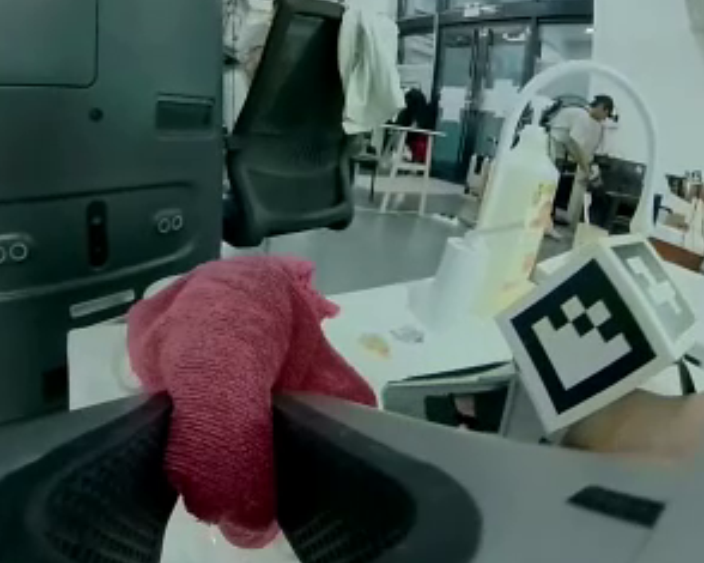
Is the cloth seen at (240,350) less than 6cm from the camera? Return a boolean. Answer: false
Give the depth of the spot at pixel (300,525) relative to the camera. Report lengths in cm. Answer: approximately 9.0cm
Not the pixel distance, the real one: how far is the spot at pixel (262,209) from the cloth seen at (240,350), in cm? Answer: approximately 84.7cm
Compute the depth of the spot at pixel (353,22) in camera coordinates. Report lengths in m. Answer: approximately 0.741m
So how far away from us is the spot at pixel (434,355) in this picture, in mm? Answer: approximately 476mm
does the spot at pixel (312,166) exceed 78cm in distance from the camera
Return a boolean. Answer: true
